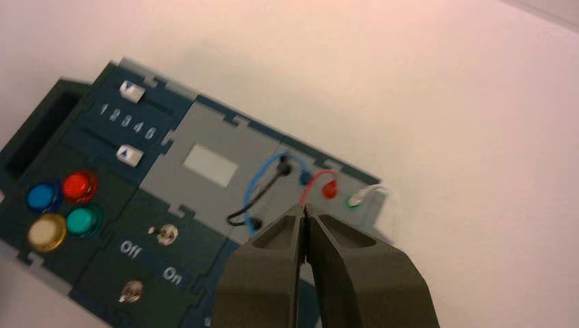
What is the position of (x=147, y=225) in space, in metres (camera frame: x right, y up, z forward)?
(-0.127, -0.057, 0.262)

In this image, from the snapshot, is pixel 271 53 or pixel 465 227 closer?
pixel 465 227

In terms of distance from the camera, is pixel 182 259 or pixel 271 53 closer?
pixel 182 259

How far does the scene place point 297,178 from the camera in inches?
10.51

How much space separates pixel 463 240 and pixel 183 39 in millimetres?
450

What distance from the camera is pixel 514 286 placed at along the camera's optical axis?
31.1cm

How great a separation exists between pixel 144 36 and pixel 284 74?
0.218m

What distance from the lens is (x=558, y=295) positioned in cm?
30.6

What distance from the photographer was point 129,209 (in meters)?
0.266

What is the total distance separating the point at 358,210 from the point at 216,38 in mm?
320

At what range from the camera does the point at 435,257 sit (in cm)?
32.2

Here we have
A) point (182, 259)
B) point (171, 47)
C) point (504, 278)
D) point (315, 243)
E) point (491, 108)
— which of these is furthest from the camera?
point (171, 47)

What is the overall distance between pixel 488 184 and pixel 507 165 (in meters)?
0.036

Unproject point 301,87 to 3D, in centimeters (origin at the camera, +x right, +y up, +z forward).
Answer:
(1.8, 10.1, 39.0)

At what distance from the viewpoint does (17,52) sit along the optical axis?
426mm

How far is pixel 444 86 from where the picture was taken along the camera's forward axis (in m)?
0.381

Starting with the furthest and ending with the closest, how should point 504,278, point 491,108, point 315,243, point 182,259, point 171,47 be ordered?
point 171,47 → point 491,108 → point 504,278 → point 182,259 → point 315,243

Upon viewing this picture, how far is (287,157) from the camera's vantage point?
0.273 meters

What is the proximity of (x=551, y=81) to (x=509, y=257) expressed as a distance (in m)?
0.240

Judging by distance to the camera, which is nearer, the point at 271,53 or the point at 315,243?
the point at 315,243

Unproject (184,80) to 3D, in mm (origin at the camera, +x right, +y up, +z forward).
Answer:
(-144, 113, 400)

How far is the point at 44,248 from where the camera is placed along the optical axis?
256 millimetres
